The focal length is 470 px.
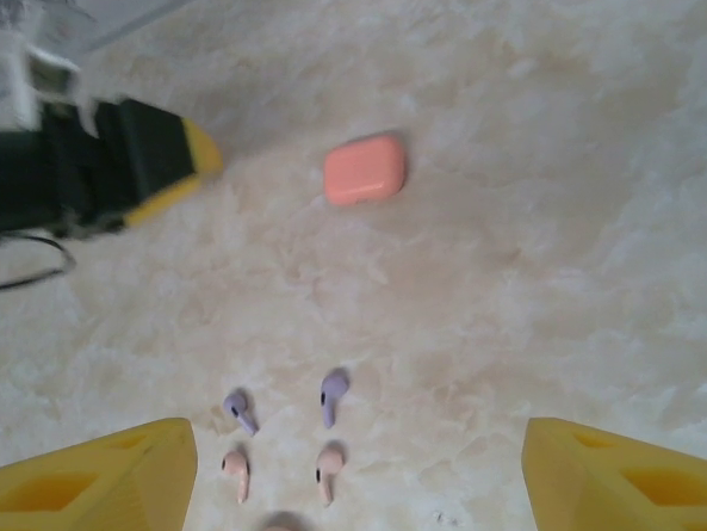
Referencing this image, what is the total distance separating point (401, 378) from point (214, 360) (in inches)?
5.96

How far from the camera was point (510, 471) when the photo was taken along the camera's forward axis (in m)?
0.250

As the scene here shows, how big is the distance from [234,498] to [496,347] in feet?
0.669

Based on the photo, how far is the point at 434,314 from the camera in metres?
0.292

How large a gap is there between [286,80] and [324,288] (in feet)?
0.636

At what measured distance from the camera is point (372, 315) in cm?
31.0

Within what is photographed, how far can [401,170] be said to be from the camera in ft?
1.034

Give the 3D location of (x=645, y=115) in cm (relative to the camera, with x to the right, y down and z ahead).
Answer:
(17.0, -8.7, 26.8)

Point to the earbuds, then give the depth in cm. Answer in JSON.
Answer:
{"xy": [333, 396], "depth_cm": 29.8}

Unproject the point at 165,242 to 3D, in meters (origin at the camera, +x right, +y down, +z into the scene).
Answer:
(-0.167, -0.020, 0.417)

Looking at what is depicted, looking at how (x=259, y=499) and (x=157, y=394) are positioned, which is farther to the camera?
(x=157, y=394)

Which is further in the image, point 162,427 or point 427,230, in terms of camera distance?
point 427,230

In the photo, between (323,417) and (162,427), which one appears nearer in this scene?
(162,427)

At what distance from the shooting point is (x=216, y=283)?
37.7cm

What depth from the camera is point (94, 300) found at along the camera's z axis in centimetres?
43.8

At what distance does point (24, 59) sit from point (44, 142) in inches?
1.95

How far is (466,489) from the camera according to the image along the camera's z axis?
257 mm

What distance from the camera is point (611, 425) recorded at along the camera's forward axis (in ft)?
0.773
